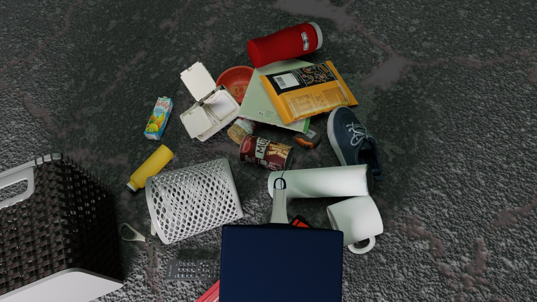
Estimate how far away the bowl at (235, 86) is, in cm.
107.2
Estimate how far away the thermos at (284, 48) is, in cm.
107.0
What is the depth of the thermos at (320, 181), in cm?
85.6
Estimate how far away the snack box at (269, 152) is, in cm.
94.7
